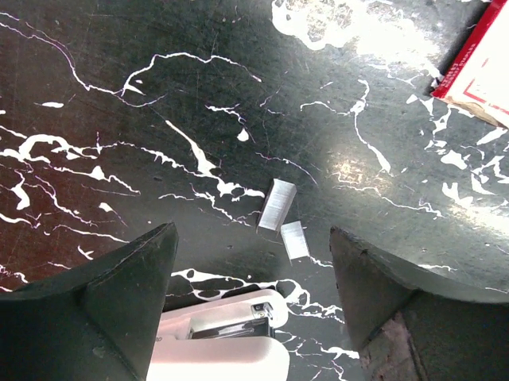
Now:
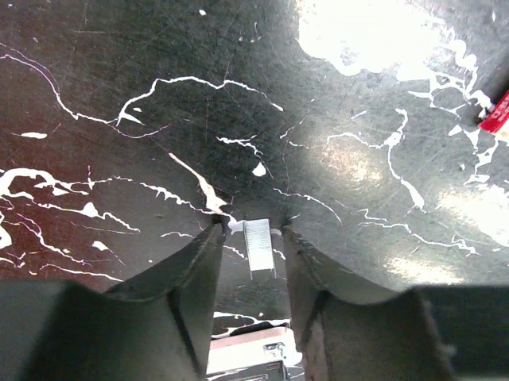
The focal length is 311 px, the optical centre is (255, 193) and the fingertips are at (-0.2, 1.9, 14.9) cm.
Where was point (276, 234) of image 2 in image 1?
[260, 196]
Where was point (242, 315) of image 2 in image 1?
[232, 277]
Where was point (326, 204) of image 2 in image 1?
[303, 167]
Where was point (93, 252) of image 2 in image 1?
[99, 213]
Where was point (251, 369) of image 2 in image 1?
[238, 325]
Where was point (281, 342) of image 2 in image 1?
[267, 302]
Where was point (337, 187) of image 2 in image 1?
[312, 152]
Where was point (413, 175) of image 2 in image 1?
[379, 141]
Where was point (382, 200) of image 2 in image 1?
[352, 164]
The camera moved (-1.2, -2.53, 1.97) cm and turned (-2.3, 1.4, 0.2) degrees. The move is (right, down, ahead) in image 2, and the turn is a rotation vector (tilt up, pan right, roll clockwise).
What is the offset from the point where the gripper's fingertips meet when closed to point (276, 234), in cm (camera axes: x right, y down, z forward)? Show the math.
Same point in image 1: (260, 196)
Lens distortion: small
Corrected for the turn = (260, 196) rotated by (2.3, -1.4, -0.2) degrees = (252, 184)
Parallax in y = 184 − 234 = -50 px
Pixels from centre = 184 − 193 = -9 px
Depth = (focal length × move down − pixels from centre × move ahead) ÷ parallax = (311 × (-2.53) − (-9) × 1.97) ÷ (-50) = (-786.83 − (-17.73)) ÷ (-50) = -769.1 ÷ (-50) = 15.4 cm
Right of the camera = (x − centre x) × depth ÷ focal length = (276 − 255) × 15.4 ÷ 311 = 1.0 cm
Down from the camera = (y − centre y) × depth ÷ focal length = (234 − 193) × 15.4 ÷ 311 = 2.0 cm
From the fingertips = (right, down, depth) − fingertips = (1.0, 2.0, 15.4) − (-0.2, 1.9, 14.9) = (1.2, 0.1, 0.5) cm
Is that point where the fingertips would close? yes
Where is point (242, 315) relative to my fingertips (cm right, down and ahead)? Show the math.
Same point in image 1: (232, 277)
Lens distortion: small
Corrected for the turn = (232, 277) rotated by (2.3, -1.4, -0.2) degrees = (225, 264)
Parallax in y = 264 − 315 = -51 px
Pixels from centre = 264 − 193 = 71 px
Depth = (focal length × move down − pixels from centre × move ahead) ÷ parallax = (311 × (-2.53) − 71 × 1.97) ÷ (-51) = (-786.83 − 139.87) ÷ (-51) = -926.7 ÷ (-51) = 18.2 cm
Right of the camera = (x − centre x) × depth ÷ focal length = (242 − 255) × 18.2 ÷ 311 = -0.8 cm
Down from the camera = (y − centre y) × depth ÷ focal length = (315 − 193) × 18.2 ÷ 311 = 7.1 cm
From the fingertips = (right, down, depth) − fingertips = (-0.8, 7.1, 18.2) − (-0.2, 1.9, 14.9) = (-0.6, 5.2, 3.3) cm
Is that point where the fingertips would close? no
